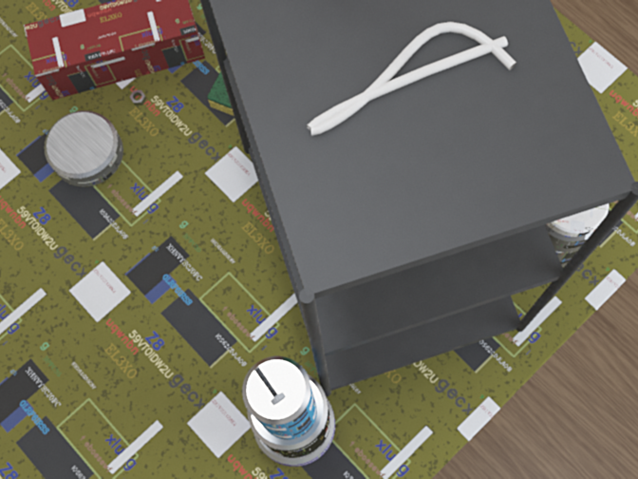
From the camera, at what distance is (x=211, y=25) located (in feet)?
2.542

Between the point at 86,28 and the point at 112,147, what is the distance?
0.144m

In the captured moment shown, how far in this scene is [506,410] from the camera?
1832 millimetres

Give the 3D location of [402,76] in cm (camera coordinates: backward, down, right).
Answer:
(-58.8, -10.9, 5.6)

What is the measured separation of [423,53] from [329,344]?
10.60 inches

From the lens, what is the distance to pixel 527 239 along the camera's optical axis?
2.526ft

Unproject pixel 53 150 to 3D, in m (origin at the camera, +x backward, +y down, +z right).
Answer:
(-1.016, -0.102, -0.305)

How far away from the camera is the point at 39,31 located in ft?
3.383

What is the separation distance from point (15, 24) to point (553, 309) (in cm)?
74.2

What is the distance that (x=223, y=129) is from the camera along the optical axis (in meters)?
1.055

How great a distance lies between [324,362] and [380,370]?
7.73 inches

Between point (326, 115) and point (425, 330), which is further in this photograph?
point (425, 330)

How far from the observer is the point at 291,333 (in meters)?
0.976

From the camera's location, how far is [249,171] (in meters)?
1.037

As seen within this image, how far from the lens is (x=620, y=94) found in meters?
1.049

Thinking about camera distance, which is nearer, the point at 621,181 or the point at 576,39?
the point at 621,181

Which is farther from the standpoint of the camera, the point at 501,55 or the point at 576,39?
the point at 576,39
